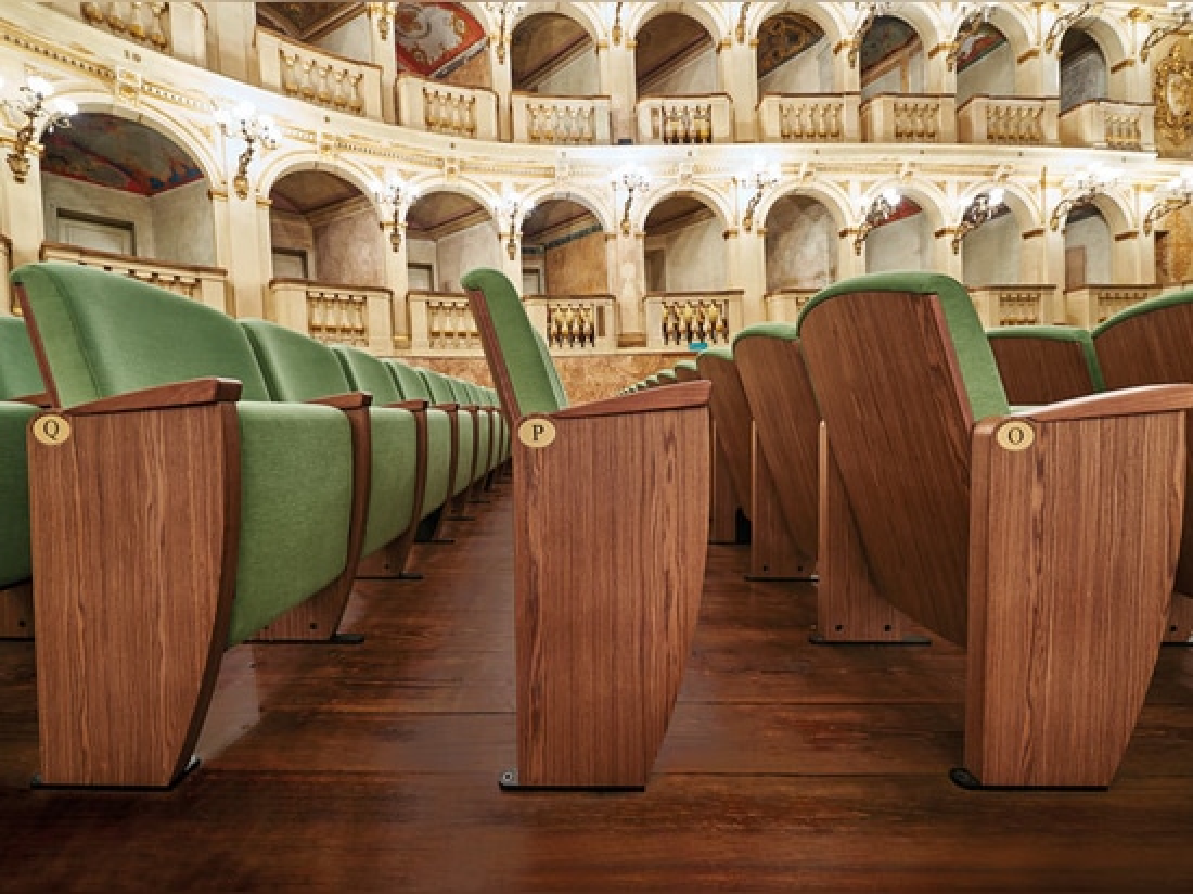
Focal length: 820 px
the depth at the theater seat located at x=165, y=519 in feet? Number only. 4
The green upholstered seat back located at x=905, y=428 — depth in feet? Number only. 5
Now find how far the green upholstered seat back located at x=905, y=428 is from the oak wood grain panel located at x=133, y=586. (Unit: feet) Number only. 4
What's the straight distance from the theater seat located at x=165, y=519 over to the surface at x=1098, y=628 in feet? Number only. 5
For this image, determine the depth of the oak wood grain panel located at x=133, y=586. (Unit: feet) Number only. 4
So how far away from us is the surface at x=187, y=419 in this picture in feet? Number only. 4
